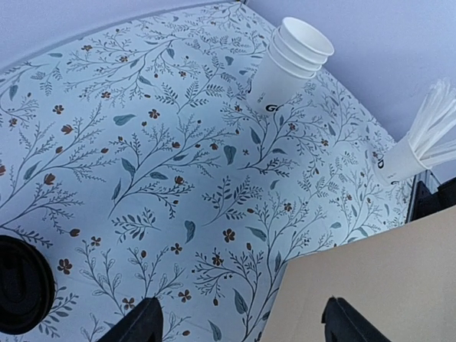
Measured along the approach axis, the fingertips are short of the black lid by 55 mm.
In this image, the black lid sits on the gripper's left.
